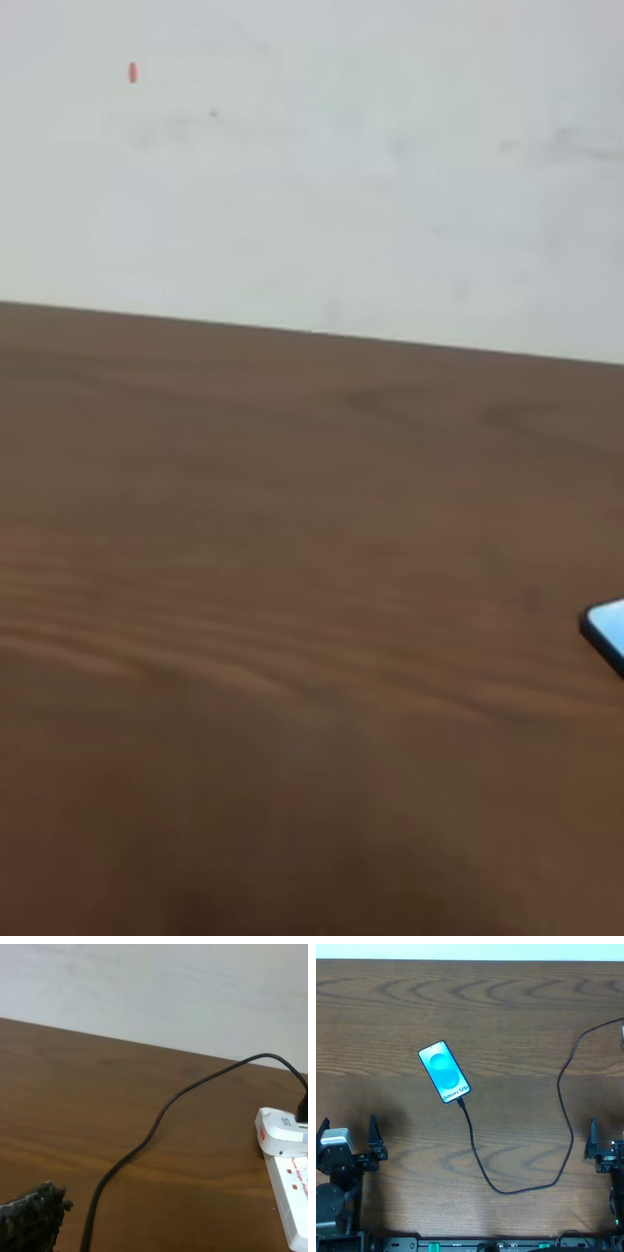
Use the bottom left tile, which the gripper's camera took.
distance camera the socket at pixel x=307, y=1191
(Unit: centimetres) around 28.6 centimetres
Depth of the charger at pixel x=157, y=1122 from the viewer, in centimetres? around 39.5 centimetres
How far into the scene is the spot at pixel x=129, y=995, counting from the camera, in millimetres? around 577 millimetres
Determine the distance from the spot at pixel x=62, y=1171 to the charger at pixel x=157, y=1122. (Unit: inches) around 4.9 inches
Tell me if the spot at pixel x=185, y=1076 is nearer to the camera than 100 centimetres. yes
